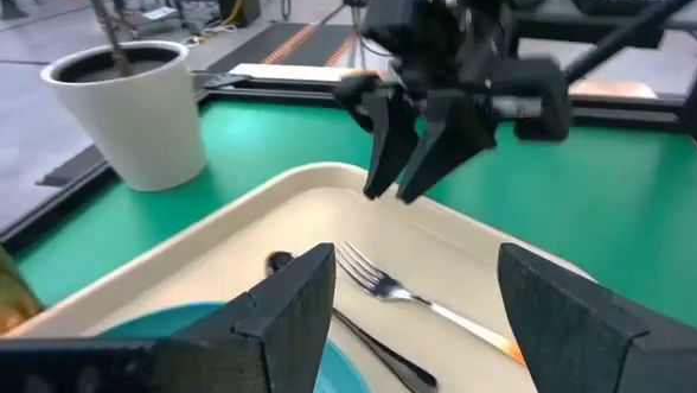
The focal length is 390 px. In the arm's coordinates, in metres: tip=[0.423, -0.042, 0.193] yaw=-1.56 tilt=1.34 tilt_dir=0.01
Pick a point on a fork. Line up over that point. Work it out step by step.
Fork: pixel (403, 292)
Going straight down, the gripper lands: below the image
Gap right in the image ≈ 0.011 m
Gap up in the image ≈ 0.147 m
Image right, in the arm's axes = (cos(yaw), sin(yaw)) = (cos(-1.56), sin(-1.56)) = (0.011, -1.000)
Image up, in the arm's axes = (-sin(yaw), cos(yaw)) = (1.000, 0.011)
Move = gap right × image right + gap up × image up = 0.011 × (0.011, -1.000) + 0.147 × (1.000, 0.011) = (0.147, -0.009) m
New position = tip + move = (0.423, -0.042) + (0.147, -0.009) = (0.570, -0.051) m
Distance to move = √(0.147² + (-0.009)²) = 0.147 m
Lined up before moving (within 0.02 m)? 0.147 ≥ 0.02, so no
